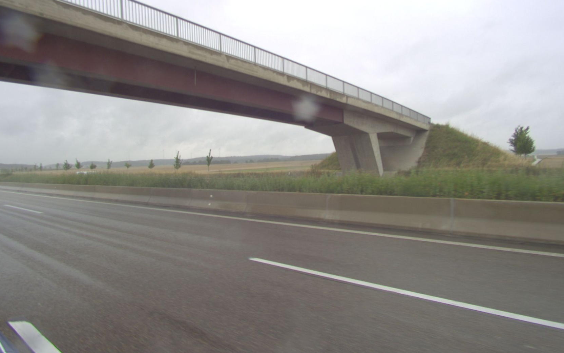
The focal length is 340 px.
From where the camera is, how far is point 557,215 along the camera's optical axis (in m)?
7.31

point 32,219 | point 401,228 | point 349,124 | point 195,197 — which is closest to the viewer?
point 401,228

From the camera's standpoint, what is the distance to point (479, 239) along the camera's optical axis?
792cm

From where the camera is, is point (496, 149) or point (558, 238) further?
point (496, 149)

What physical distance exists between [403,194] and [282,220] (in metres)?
3.74

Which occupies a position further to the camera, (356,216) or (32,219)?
(32,219)

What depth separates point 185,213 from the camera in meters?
12.9

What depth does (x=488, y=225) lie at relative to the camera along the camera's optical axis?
7961 mm

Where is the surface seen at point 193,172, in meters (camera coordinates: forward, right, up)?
(55.71, -14.72, 0.69)

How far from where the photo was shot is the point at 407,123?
122ft

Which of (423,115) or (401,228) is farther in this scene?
(423,115)

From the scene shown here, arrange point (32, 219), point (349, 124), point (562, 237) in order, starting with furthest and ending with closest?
point (349, 124)
point (32, 219)
point (562, 237)

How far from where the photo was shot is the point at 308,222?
10.9m

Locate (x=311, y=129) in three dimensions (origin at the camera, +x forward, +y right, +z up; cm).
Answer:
(3110, 269, 418)

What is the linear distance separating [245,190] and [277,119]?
13804 millimetres

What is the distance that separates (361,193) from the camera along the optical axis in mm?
10351

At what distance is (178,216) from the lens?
12.0m

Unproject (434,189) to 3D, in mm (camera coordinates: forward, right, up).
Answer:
(9098, 3968, -327)

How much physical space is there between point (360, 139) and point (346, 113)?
5056 millimetres

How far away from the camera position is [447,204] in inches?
336

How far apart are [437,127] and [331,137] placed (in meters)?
15.6

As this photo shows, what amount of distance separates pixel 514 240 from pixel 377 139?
26501 millimetres

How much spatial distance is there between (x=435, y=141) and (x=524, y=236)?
34406mm
